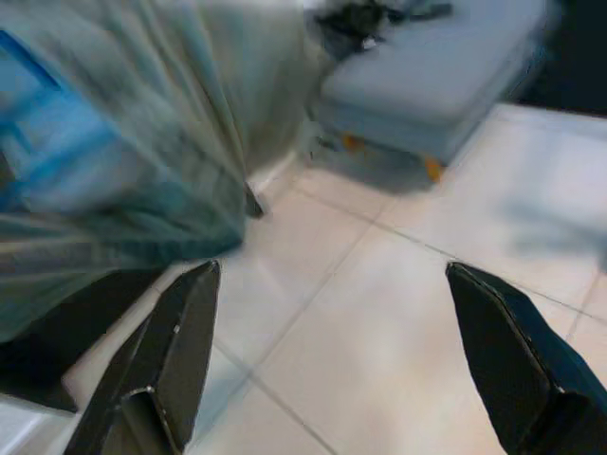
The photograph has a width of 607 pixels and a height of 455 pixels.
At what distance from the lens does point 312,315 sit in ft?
3.256

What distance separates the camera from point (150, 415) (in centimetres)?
6.8

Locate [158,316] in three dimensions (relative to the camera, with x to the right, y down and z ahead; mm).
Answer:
(-31, 20, 83)

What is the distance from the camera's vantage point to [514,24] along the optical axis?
95.2 cm

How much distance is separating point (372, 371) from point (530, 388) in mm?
858

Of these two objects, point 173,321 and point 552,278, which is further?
point 552,278

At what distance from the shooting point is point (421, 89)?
87.6 cm

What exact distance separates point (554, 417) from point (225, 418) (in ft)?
3.141

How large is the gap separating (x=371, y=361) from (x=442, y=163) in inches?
22.43

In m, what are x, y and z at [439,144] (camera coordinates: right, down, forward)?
(0.345, -0.199, 0.972)

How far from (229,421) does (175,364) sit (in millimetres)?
937

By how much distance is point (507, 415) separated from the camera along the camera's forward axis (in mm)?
81

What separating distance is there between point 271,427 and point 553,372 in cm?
90.9

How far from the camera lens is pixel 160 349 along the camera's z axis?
0.073 m

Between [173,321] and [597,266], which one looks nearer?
[173,321]

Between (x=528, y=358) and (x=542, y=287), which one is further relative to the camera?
(x=542, y=287)

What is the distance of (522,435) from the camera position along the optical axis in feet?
0.248

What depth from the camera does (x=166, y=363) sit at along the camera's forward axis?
0.233ft

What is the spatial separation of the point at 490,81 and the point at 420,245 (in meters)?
0.435

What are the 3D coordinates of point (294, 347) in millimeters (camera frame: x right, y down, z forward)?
(-23, 310, 954)

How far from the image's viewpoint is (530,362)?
0.072 metres
